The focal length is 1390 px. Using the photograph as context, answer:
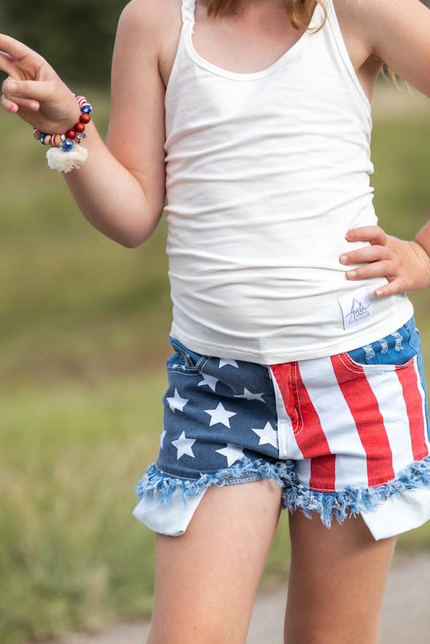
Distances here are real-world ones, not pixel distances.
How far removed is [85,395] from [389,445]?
6356 millimetres

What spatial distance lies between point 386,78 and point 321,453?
2.67ft

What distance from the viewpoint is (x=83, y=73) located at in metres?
41.4

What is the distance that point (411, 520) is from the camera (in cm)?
218

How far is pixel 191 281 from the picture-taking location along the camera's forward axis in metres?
2.23

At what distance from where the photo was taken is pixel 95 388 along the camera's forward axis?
9659mm

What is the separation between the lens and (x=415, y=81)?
226 centimetres

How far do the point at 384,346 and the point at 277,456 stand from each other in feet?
0.82

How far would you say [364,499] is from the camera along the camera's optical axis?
2171 mm

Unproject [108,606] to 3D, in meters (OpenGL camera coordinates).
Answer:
(-0.32, -0.85, -4.11)

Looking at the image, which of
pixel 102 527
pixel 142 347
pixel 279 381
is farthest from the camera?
pixel 142 347

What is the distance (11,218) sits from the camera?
18.6m

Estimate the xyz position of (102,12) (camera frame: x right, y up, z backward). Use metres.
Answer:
(-3.32, 9.09, -41.61)

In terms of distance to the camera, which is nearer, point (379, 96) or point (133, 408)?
point (133, 408)

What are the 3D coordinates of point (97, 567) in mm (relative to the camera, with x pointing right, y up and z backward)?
(-358, -751, -4206)

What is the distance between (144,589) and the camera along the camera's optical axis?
424 centimetres

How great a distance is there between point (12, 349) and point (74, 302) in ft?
7.06

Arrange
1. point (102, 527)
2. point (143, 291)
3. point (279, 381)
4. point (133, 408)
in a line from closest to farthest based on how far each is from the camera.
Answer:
point (279, 381), point (102, 527), point (133, 408), point (143, 291)

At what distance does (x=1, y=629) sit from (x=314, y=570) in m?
1.89

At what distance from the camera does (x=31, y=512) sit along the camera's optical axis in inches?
175

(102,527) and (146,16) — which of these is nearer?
(146,16)

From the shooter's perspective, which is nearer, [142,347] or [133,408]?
[133,408]

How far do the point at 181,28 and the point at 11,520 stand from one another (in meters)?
2.54
